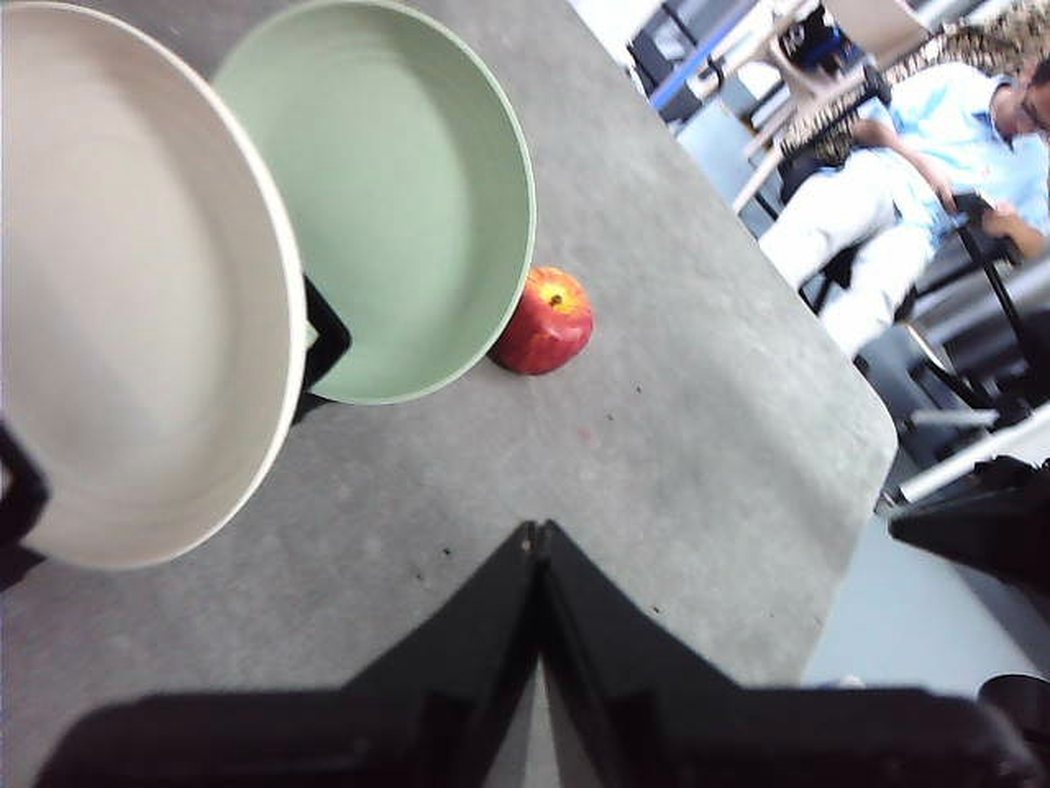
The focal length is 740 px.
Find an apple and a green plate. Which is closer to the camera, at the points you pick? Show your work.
Apple: pixel (548, 329), depth ≈ 49.1 cm
Green plate: pixel (388, 138), depth ≈ 37.5 cm
Depths: 37.5 < 49.1
Closer: green plate
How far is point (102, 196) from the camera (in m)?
0.280
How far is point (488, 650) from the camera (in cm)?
8.7
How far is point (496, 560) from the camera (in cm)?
11.3
